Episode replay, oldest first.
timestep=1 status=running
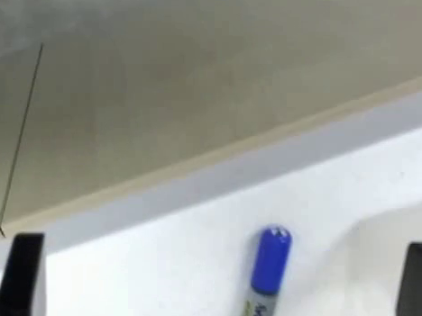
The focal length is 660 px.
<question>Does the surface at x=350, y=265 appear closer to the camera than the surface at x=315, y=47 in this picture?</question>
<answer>yes</answer>
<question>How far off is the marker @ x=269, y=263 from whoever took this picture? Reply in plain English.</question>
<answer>Depth: 38 centimetres.</answer>
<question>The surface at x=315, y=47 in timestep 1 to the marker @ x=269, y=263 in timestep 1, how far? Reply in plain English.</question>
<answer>Estimated: 27 centimetres.</answer>
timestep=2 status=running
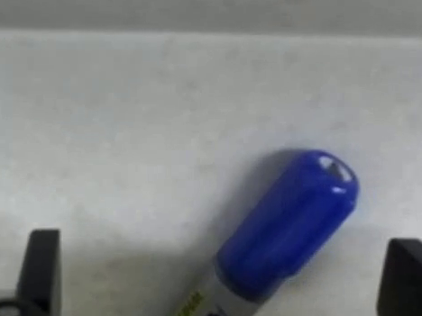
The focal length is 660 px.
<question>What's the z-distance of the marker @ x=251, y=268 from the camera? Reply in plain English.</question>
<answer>It's roughly 17 centimetres from the lens.</answer>
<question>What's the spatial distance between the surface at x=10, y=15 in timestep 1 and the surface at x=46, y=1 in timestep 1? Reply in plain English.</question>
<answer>Approximately 7 centimetres.</answer>
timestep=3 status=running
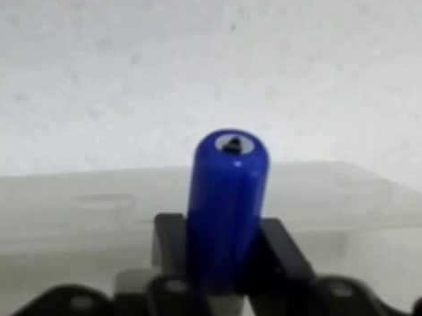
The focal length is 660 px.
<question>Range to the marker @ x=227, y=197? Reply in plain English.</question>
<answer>Depth: 15 centimetres.</answer>
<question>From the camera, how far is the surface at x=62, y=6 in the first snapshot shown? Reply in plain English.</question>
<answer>About 118 centimetres.</answer>
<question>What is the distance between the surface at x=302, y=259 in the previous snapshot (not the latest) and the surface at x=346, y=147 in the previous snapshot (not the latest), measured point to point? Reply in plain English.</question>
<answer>Somewhere around 3 centimetres.</answer>
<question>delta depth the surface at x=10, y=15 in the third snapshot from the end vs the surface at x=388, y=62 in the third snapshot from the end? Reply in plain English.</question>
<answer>Depth difference is 66 centimetres.</answer>
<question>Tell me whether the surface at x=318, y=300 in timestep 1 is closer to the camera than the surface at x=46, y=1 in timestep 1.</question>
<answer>yes</answer>
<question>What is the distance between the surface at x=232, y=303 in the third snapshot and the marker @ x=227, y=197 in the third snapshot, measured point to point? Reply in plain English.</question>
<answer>About 3 centimetres, straight-line.</answer>
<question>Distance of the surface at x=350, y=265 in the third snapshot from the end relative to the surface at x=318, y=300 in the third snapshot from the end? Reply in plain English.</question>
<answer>It's about 3 centimetres.</answer>
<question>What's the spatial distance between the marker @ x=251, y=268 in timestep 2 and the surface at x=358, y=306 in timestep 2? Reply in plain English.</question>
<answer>That's roughly 5 centimetres.</answer>
